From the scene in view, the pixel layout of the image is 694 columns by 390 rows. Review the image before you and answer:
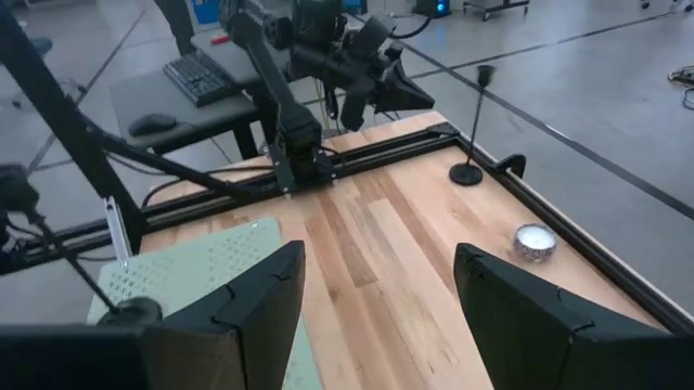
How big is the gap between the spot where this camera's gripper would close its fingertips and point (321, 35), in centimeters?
41.1

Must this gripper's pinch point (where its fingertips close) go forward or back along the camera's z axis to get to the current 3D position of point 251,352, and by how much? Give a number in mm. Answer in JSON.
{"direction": "back", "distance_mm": 46}

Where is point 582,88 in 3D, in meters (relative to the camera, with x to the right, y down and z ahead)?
(1.898, -0.864, 2.803)

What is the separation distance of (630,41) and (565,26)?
71.2 centimetres

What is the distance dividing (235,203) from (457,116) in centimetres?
230.0

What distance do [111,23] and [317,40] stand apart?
6.166m

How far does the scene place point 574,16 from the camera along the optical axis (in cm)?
409.3

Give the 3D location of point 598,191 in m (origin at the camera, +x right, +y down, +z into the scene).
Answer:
(1.372, -0.025, 1.904)

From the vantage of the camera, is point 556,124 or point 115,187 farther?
point 556,124

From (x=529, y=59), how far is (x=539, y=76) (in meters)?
0.409

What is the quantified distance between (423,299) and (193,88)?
3.077ft

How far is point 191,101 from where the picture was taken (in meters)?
1.059

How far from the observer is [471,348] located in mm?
471

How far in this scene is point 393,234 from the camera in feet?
2.122

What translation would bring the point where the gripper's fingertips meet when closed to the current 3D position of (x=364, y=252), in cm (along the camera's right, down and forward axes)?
(2.2, 8.2, 51.1)

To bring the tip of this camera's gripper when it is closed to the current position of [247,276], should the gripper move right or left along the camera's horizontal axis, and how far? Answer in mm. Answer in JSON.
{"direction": "left", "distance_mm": 33}

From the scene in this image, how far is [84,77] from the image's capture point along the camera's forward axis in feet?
12.417

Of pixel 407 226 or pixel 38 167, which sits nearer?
pixel 407 226

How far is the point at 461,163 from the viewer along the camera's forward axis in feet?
2.587

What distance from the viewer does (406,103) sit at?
0.484m

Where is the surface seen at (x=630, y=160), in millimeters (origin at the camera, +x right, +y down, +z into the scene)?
(1682, -207, 2066)

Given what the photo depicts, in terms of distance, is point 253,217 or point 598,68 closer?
point 253,217

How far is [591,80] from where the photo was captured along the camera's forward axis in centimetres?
287.9

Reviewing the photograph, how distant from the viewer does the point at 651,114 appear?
2.410 meters

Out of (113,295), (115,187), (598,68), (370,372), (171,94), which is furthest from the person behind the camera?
(598,68)

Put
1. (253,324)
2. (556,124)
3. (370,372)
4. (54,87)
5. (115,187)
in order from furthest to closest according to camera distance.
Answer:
(556,124)
(115,187)
(54,87)
(370,372)
(253,324)

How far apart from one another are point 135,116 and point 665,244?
219.1 cm
